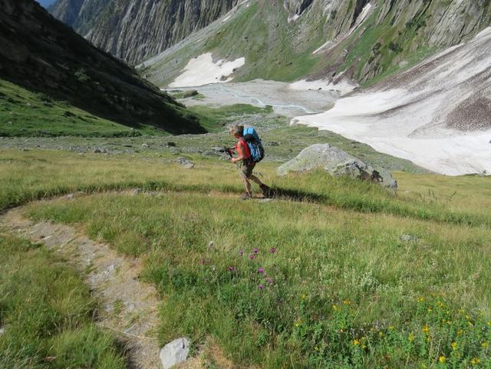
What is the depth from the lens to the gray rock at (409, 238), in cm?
771.9
